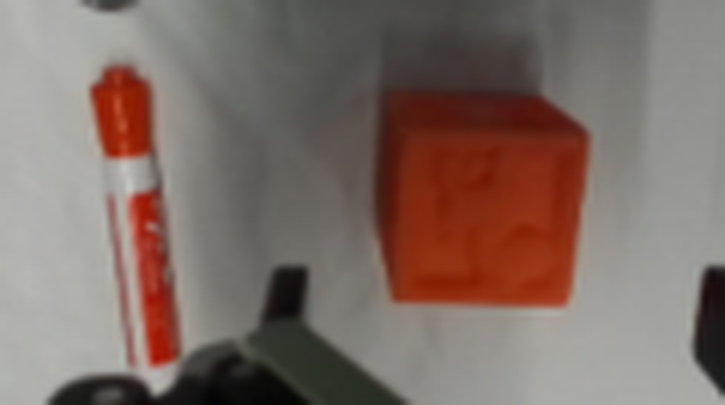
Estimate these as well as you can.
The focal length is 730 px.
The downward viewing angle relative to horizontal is 71 degrees.
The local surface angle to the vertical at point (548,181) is 85 degrees.
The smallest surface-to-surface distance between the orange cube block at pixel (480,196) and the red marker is 7.5 centimeters.
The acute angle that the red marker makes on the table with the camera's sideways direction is 89 degrees.
